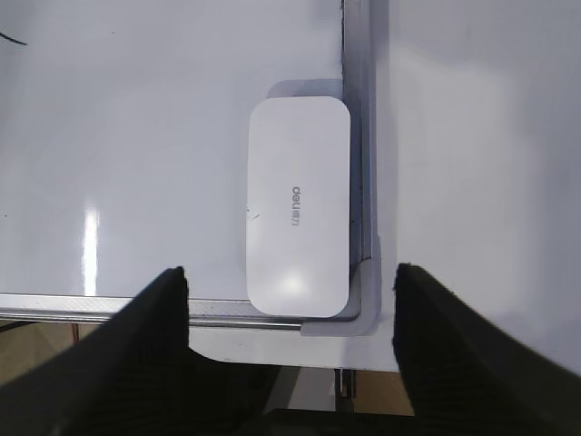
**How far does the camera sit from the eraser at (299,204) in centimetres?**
26.1cm

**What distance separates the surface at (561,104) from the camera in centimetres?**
27.8cm

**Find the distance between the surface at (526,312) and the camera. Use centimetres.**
27.8cm

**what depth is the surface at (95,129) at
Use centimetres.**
31.9cm

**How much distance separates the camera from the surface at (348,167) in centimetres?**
25.9cm

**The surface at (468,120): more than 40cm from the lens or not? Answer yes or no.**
no

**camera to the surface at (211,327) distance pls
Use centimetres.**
29.4cm

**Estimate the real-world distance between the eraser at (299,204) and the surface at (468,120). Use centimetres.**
12.4cm

